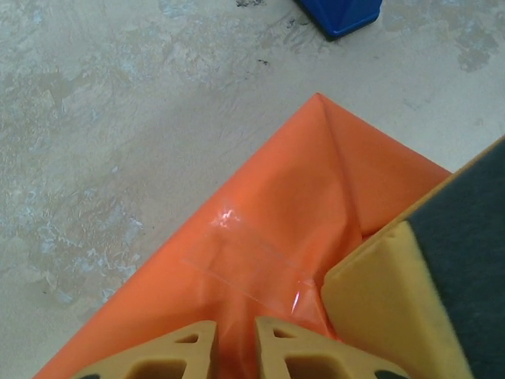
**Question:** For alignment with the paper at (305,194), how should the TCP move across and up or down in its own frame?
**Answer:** Right by 2.2 cm, up by 2.9 cm.

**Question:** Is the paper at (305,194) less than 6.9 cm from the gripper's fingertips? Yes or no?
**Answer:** Yes.

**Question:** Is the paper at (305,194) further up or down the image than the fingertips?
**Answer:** Up.

